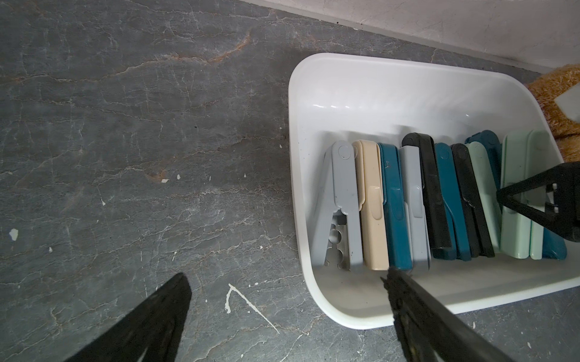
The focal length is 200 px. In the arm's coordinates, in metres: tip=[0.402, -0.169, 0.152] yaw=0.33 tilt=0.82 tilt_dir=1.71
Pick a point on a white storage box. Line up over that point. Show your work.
White storage box: pixel (353, 97)
Spot straight below the gripper: (264, 265)
Error right in the image ≈ 0.111 m
Error up in the image ≈ 0.201 m
Image right, in the arm's axes = (cos(yaw), sin(yaw)) = (cos(0.33), sin(0.33)) = (0.946, 0.324)
Image up, in the arm's axes = (-sin(yaw), cos(yaw)) = (-0.324, 0.946)
Move = error right * image right + error up * image up = 0.111 * (0.946, 0.324) + 0.201 * (-0.324, 0.946) = (0.040, 0.226) m
New position = tip + move = (0.402, -0.169) + (0.040, 0.226) = (0.442, 0.057) m
Length of the move = sqrt(0.040^2 + 0.226^2) = 0.230 m
Lined up to begin with (within 0.02 m)? 0.230 >= 0.02, so no
